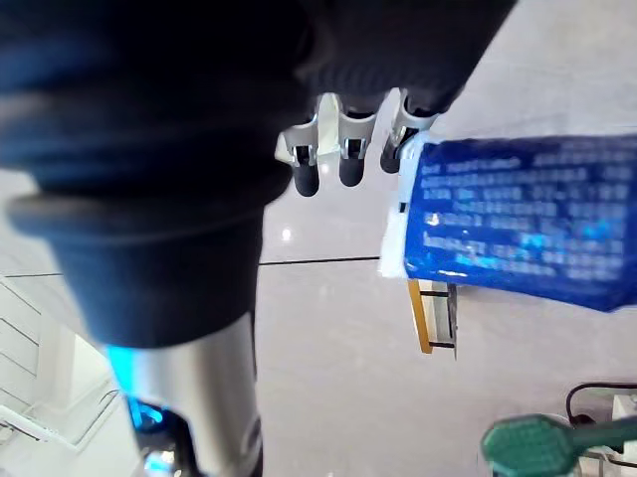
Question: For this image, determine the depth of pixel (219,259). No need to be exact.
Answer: 7cm, roughly.

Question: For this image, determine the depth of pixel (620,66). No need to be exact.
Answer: 36cm, roughly.

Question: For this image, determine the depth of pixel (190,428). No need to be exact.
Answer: 8cm, roughly.

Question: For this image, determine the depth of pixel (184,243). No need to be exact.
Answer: 7cm, roughly.

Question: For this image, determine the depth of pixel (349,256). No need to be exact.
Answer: 57cm, roughly.

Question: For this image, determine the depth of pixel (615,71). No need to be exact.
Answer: 36cm, roughly.

